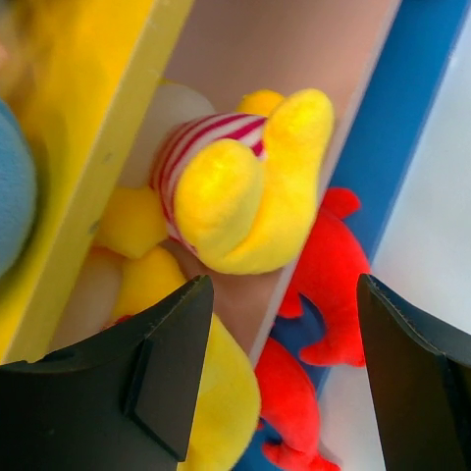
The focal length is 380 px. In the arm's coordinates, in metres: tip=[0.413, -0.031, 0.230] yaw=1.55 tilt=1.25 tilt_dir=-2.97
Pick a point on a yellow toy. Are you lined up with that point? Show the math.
Yellow toy: pixel (233, 177)
Spot straight below the gripper: (413, 329)
Error right in the picture ≈ -0.011 m
Error up in the picture ≈ 0.040 m
Picture right, in the arm's axes = (cos(yaw), sin(yaw)) = (cos(1.55), sin(1.55)) = (0.021, 1.000)
Picture up, in the arm's axes = (-sin(yaw), cos(yaw)) = (-1.000, 0.021)
Move = error right × picture right + error up × picture up = -0.011 × (0.021, 1.000) + 0.040 × (-1.000, 0.021) = (-0.040, -0.010) m
New position = tip + move = (0.413, -0.031) + (-0.040, -0.010) = (0.373, -0.041) m
Length of the move = √((-0.040)² + (-0.010)²) = 0.041 m
Lined up (within 0.02 m)? 0.041 ≥ 0.02, so no
